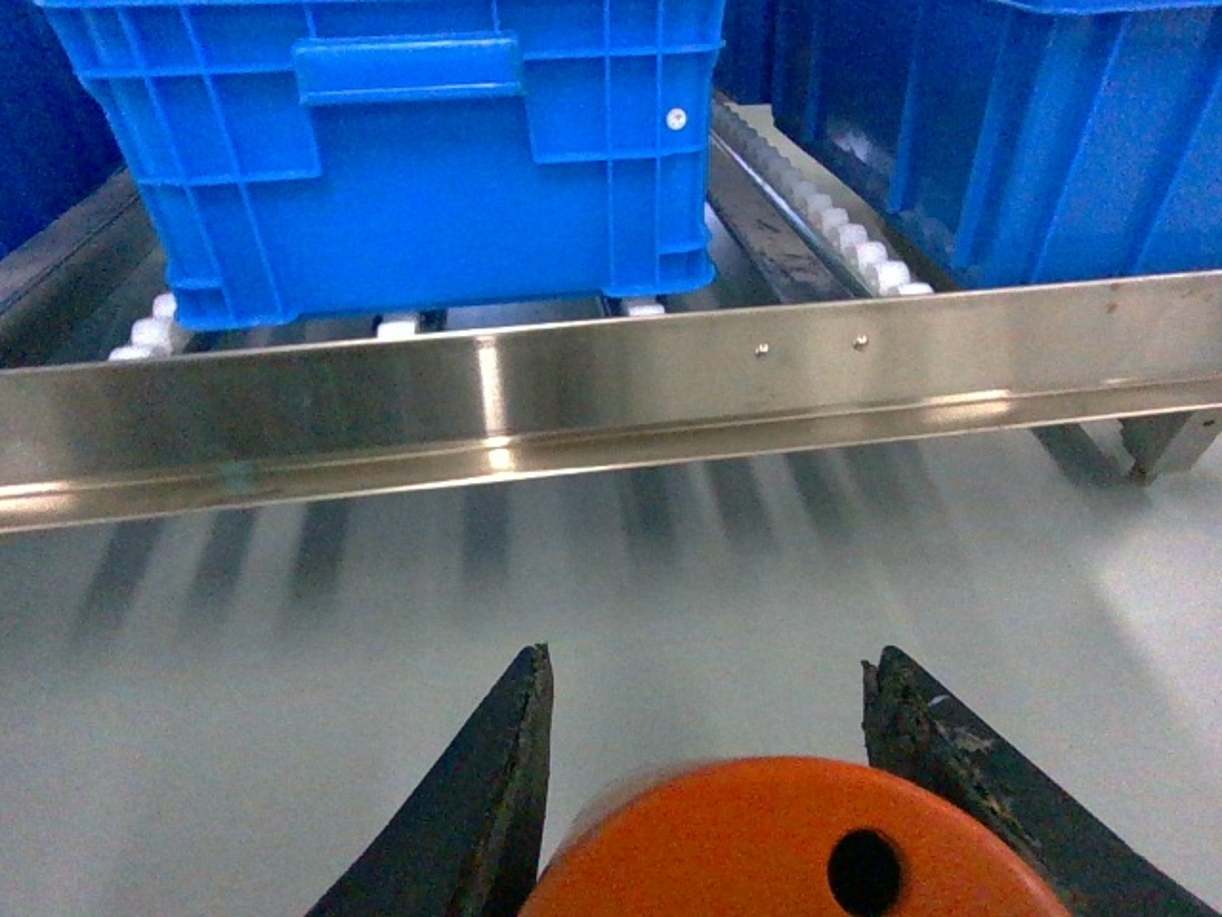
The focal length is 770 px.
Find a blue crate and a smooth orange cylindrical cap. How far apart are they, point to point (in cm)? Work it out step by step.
Blue crate: at (340, 157), depth ≈ 38.0 cm
Smooth orange cylindrical cap: at (766, 835), depth ≈ 6.1 cm
Difference in the image plane ≈ 24.3 cm
Depth difference = 38.0 - 6.1 = 31.9 cm
Total distance = √(difference in the image plane² + depth difference²) = √(24.3² + 31.9²) = 40.1 cm
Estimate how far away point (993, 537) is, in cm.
77.9
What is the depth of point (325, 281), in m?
0.42
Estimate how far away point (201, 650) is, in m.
0.69
